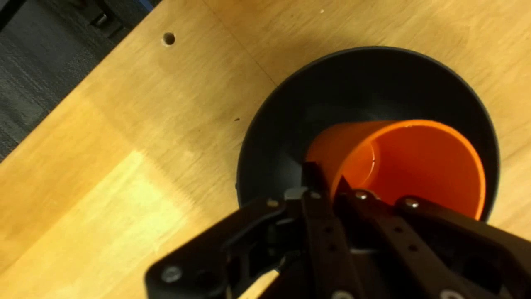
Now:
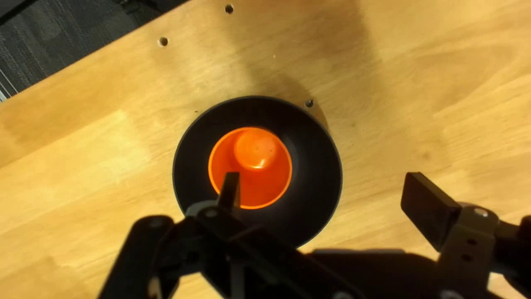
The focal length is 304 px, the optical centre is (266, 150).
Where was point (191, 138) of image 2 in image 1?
[250, 149]
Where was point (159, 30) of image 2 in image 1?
[160, 25]
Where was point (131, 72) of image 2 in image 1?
[136, 93]
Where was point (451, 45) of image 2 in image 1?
out of view
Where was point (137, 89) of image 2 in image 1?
[150, 114]
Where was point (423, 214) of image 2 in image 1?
on the gripper
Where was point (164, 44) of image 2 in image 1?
[170, 41]
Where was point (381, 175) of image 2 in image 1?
[510, 128]
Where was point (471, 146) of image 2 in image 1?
out of view
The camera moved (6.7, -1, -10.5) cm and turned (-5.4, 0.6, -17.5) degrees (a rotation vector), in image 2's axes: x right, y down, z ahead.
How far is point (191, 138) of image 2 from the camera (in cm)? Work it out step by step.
In image 1: (250, 149)
Lens distortion: small
Without the rotation = (250, 149) rotated by (5.4, -0.6, 17.5) degrees = (252, 115)
Parallax in x = 252 - 191 = 61 px
Pixels from centre = 252 - 266 = -14 px
Depth = (focal length · move right - pixels from centre · move ahead) / parallax = (304 · 6.7 - (-14) · (-10.5)) / 61 = (2036.8 - 147) / 61 = 1889.8 / 61 = 31.0 cm
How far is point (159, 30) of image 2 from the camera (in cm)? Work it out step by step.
In image 1: (160, 25)
Lens distortion: small
Without the rotation = (160, 25) rotated by (5.4, -0.6, 17.5) degrees = (200, -39)
Parallax in y = -39 - 30 = -69 px
Pixels from centre = -39 - 150 = -189 px
Depth = (focal length · move down - pixels from centre · move ahead) / parallax = (304 · (-1) - (-189) · (-10.5)) / (-69) = (-304 - 1984.5) / (-69) = -2288.5 / (-69) = 33.2 cm
